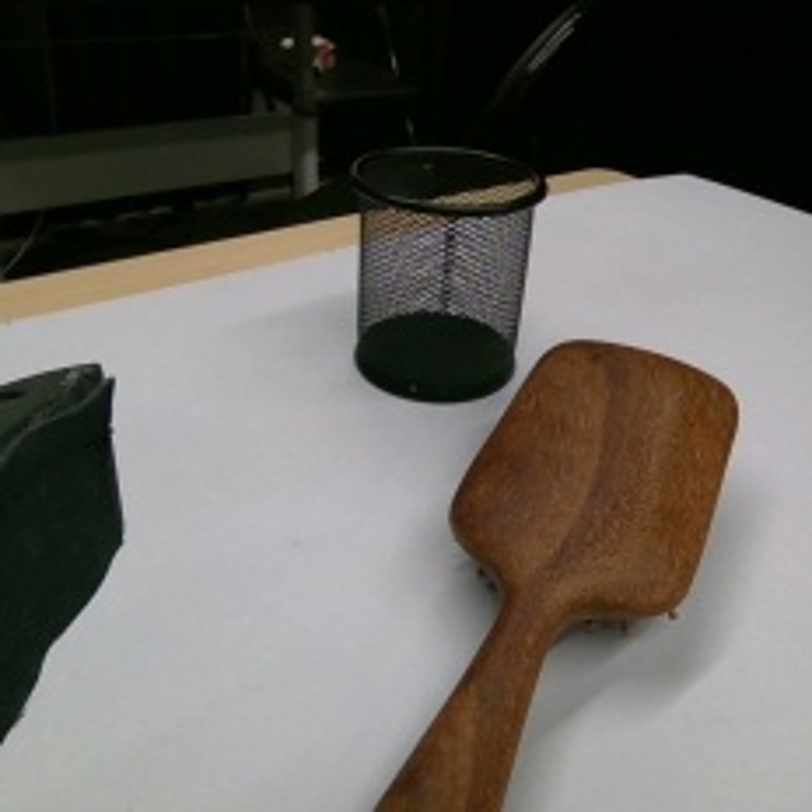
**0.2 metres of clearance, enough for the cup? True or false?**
True.

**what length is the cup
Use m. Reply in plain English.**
Roughly 0.126 metres.

